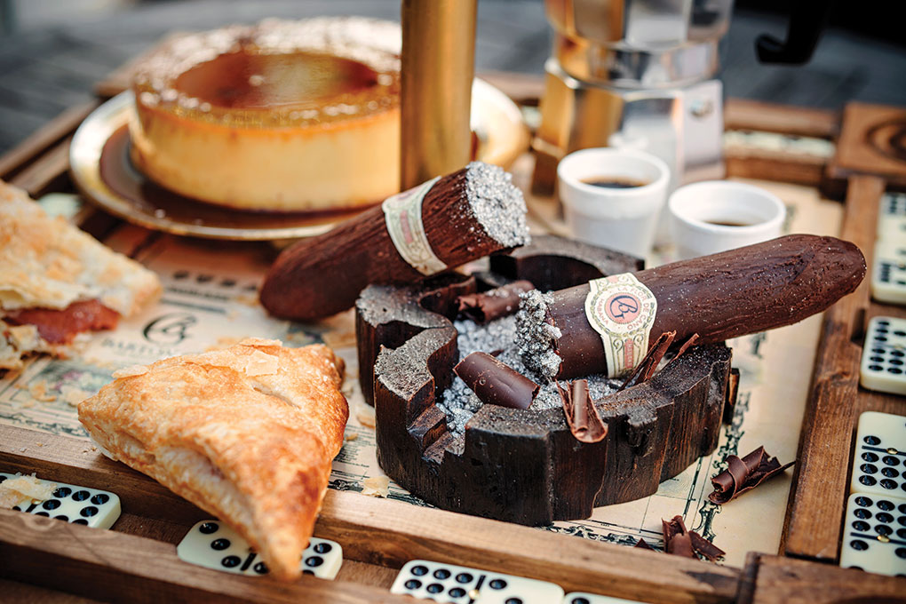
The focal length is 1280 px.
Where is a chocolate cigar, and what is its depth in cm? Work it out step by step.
Location: (695, 299)
Endpoints: (516, 340), (864, 259)
Span in pixels = √((864 − 516)² + (340 − 259)²) = 357 px
Physical span ≈ 13.1 cm
Depth = focal length × physical span / span in pixels = 1280 × 13.1 / 357 = 47.0 cm
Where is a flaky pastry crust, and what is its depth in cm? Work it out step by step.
Location: (233, 435)
Endpoints: (100, 390), (329, 470)
Span in pixels = √((329 − 100)² + (470 − 390)²) = 243 px
Physical span ≈ 8.3 cm
Depth = focal length × physical span / span in pixels = 1280 × 8.3 / 243 = 43.7 cm
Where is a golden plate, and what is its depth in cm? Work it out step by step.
Location: (229, 221)
Endpoints: (81, 188), (527, 145)
Span in pixels = √((527 − 81)² + (188 − 145)²) = 448 px
Physical span ≈ 21.5 cm
Depth = focal length × physical span / span in pixels = 1280 × 21.5 / 448 = 61.4 cm
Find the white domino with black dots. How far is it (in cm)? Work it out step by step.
Location: (246, 560)
Endpoints: (178, 545), (341, 563)
Span in pixels = √((341 − 178)² + (563 − 545)²) = 164 px
Physical span ≈ 5.5 cm
Depth = focal length × physical span / span in pixels = 1280 × 5.5 / 164 = 42.9 cm
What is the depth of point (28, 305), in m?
0.53
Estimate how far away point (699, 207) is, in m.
0.57
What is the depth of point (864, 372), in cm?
50.7
